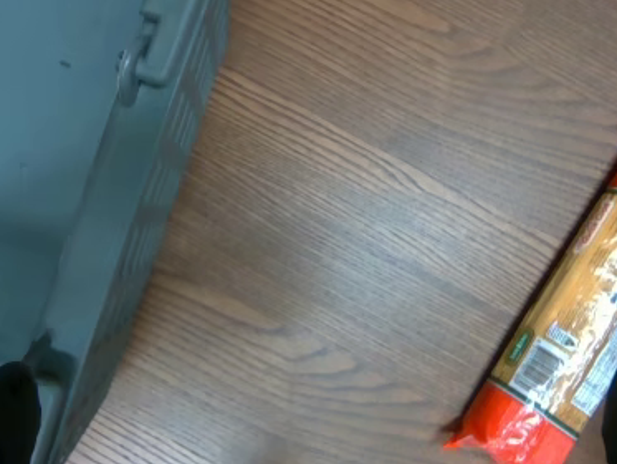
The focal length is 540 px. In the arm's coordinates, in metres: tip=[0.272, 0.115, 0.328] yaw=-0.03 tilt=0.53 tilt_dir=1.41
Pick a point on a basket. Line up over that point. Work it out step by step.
Basket: pixel (4, 29)
Spot straight below the gripper: (279, 274)
Gap right in the picture: about -0.216 m
Gap up in the picture: about 0.189 m
Picture right, in the arm's axes = (cos(yaw), sin(yaw)) = (cos(-0.03), sin(-0.03)) = (1.000, -0.030)
Picture up, in the arm's axes = (-sin(yaw), cos(yaw)) = (0.030, 1.000)
Move = gap right * picture right + gap up * picture up = -0.216 * (1.000, -0.030) + 0.189 * (0.030, 1.000) = (-0.210, 0.195) m
New position = tip + move = (0.272, 0.115) + (-0.210, 0.195) = (0.062, 0.310) m
Distance to move = sqrt((-0.210)^2 + 0.195^2) = 0.287 m
Lined up to begin with (within 0.02 m)? 0.287 >= 0.02, so no
